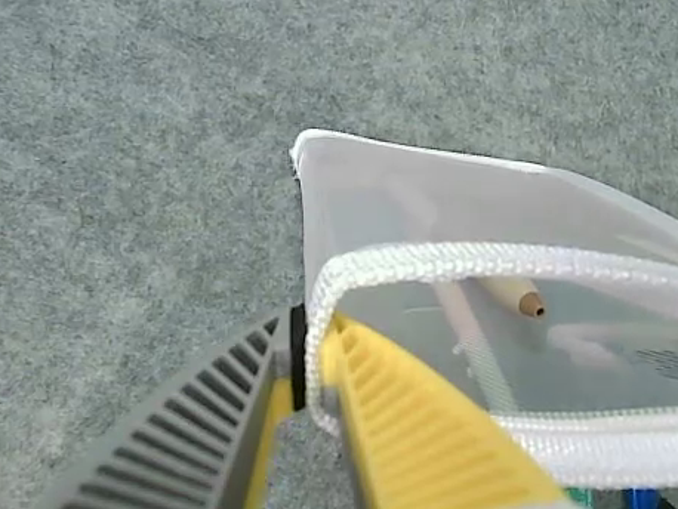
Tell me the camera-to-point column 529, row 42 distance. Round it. 35 cm.
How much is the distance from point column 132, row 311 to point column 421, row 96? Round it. 17 cm.
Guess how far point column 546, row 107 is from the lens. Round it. 35 cm.
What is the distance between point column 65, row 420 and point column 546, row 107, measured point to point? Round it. 27 cm.
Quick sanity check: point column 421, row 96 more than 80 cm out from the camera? Nope.
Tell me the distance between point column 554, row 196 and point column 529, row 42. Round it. 8 cm.
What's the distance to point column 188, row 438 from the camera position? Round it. 10 cm.
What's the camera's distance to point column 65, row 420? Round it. 29 cm.
